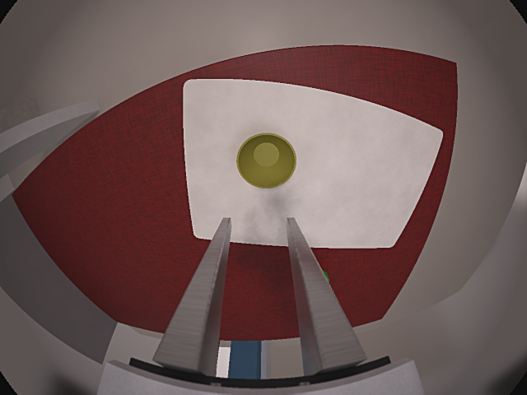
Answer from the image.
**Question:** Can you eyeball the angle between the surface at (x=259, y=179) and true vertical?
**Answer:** approximately 30 deg

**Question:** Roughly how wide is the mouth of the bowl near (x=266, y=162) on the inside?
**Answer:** approximately 80 mm

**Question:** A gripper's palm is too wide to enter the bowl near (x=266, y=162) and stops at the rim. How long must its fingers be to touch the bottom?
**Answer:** approximately 32 mm

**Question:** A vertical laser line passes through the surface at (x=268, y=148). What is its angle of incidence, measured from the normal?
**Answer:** approximately 0 deg

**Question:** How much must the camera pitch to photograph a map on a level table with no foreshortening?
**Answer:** approximately 31 deg

